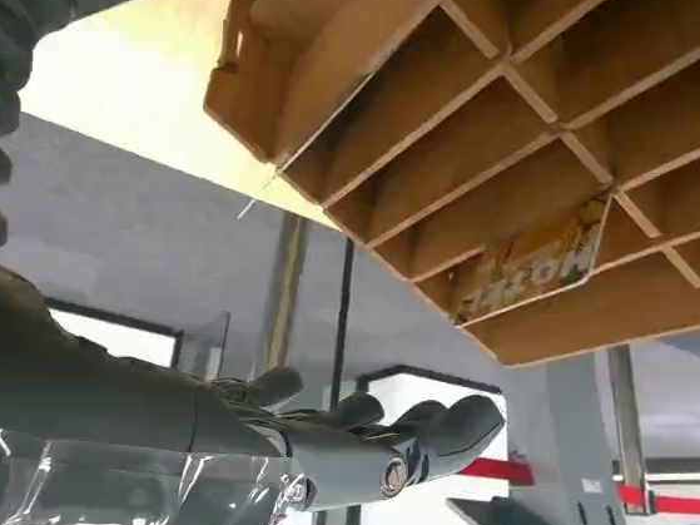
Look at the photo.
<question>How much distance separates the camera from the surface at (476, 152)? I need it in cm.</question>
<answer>Around 19.1 cm.</answer>
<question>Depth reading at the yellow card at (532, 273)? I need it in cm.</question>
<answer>Around 17.2 cm.</answer>
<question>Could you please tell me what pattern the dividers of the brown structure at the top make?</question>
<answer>A grid of compartments</answer>
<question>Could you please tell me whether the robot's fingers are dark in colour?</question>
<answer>Yes, they are dark grey.</answer>
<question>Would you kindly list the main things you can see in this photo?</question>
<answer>A dark robotic hand, a brown divided structure holding a printed card, a grey wall or partition, white panels and a red stripe are in view.</answer>
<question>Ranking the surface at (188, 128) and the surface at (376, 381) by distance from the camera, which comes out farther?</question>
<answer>The surface at (376, 381).</answer>
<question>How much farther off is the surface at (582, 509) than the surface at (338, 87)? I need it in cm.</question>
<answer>Around 98.4 cm.</answer>
